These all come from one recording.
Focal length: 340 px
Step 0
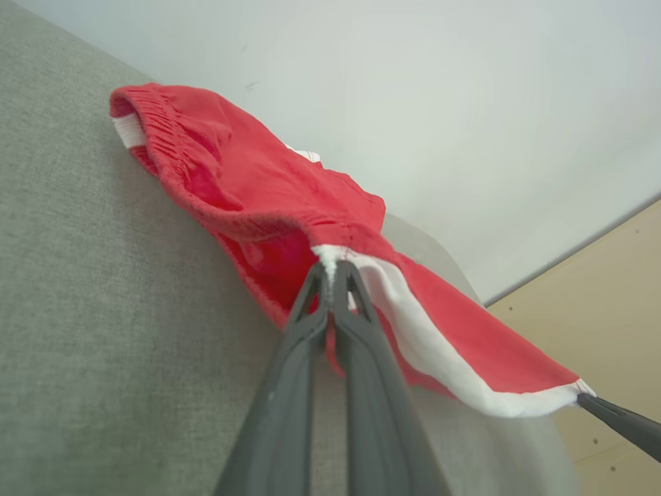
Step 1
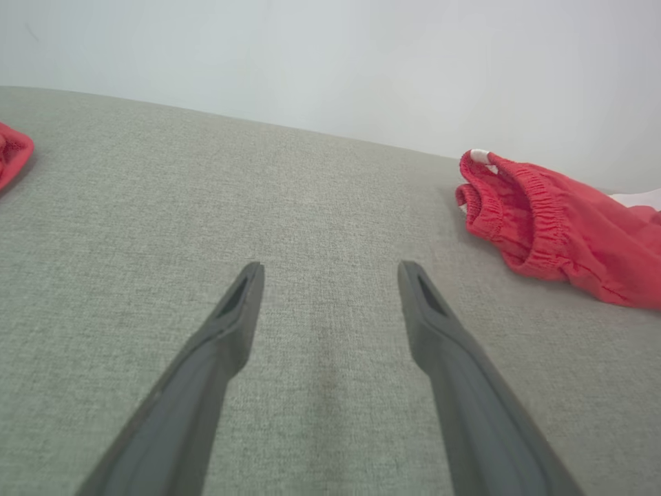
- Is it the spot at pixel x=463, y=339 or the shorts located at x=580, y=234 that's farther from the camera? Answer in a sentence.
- Comparing the spot at pixel x=463, y=339 with the shorts located at x=580, y=234, the object at greater depth is the shorts located at x=580, y=234.
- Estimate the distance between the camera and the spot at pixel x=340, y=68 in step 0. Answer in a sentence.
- The distance from the camera to the spot at pixel x=340, y=68 in step 0 comes out to 518 mm.
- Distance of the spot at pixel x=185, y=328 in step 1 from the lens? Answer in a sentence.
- The camera is separated from the spot at pixel x=185, y=328 in step 1 by 158 mm.
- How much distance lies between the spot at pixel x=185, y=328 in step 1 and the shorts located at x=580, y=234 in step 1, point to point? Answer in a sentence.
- From the spot at pixel x=185, y=328 in step 1 to the shorts located at x=580, y=234 in step 1 it is 266 mm.
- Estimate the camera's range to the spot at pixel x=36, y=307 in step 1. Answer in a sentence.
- The photo places the spot at pixel x=36, y=307 in step 1 at a depth of 149 mm.
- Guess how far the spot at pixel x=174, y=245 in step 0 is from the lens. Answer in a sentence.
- The spot at pixel x=174, y=245 in step 0 lies at roughly 178 mm from the camera.
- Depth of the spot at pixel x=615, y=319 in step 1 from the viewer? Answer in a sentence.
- From where the picture was taken, the spot at pixel x=615, y=319 in step 1 is about 234 mm away.
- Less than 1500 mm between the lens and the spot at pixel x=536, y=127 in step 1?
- Yes.
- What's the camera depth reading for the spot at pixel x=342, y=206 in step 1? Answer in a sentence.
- From the lens, the spot at pixel x=342, y=206 in step 1 is about 262 mm away.
